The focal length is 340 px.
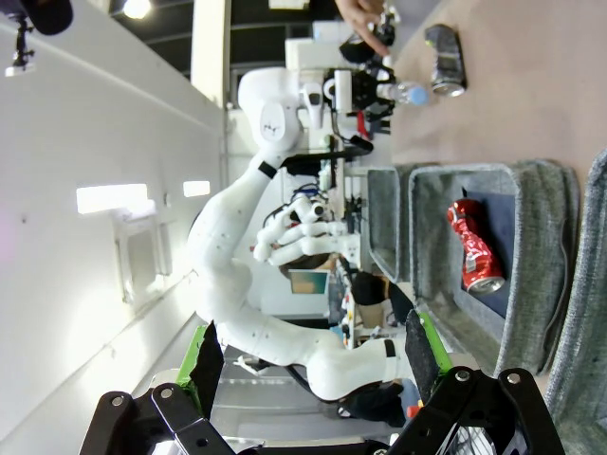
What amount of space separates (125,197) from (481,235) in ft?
9.268

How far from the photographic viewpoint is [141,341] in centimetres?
272.7

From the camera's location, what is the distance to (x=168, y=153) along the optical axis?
350.7cm

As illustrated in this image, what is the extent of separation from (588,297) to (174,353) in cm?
370.1

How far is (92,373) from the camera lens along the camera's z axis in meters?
1.974

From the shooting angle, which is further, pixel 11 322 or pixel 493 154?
pixel 11 322

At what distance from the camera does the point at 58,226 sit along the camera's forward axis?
1.794m

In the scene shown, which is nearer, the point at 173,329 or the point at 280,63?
the point at 173,329

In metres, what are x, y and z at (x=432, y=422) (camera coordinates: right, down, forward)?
(0.035, 0.049, 0.078)

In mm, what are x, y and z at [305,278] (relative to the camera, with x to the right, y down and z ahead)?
(52, 396, 3299)

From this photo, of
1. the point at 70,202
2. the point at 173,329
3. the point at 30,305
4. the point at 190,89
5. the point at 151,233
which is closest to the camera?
the point at 30,305

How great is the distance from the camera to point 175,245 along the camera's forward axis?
365.0cm

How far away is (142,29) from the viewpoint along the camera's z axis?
16.029 feet

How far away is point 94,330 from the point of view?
2.087m

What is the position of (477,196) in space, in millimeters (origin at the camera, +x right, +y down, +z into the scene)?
(250, -57, 443)

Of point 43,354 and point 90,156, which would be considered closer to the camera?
point 43,354

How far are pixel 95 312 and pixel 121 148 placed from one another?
1355 mm

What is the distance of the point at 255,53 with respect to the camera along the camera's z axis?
5.359 metres

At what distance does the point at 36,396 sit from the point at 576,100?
7.682 feet

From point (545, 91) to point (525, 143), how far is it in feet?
0.232

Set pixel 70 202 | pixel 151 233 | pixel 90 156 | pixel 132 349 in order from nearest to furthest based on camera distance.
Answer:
1. pixel 70 202
2. pixel 90 156
3. pixel 132 349
4. pixel 151 233

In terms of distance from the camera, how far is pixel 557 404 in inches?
7.38

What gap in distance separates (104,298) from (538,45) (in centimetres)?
270.8
